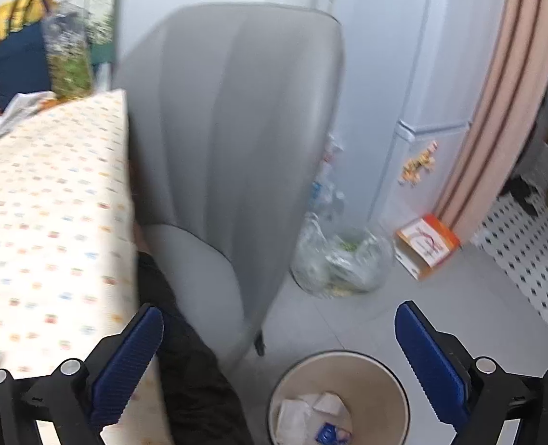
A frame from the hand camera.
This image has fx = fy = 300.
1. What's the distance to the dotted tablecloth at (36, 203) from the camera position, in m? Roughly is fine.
0.24 meters
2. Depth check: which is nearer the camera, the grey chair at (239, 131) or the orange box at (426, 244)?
the grey chair
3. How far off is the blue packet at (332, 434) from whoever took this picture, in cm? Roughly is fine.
55 centimeters
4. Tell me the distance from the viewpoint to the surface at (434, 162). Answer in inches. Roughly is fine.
38 inches
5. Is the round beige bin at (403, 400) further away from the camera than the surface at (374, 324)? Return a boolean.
false
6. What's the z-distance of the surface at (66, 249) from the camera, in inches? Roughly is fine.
8 inches
